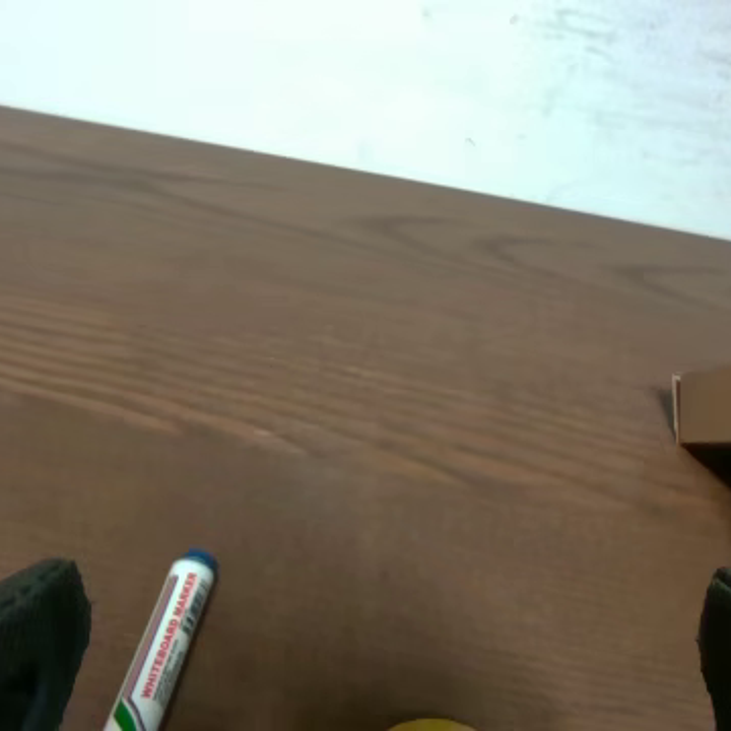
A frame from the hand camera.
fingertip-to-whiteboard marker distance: 15.9 centimetres.
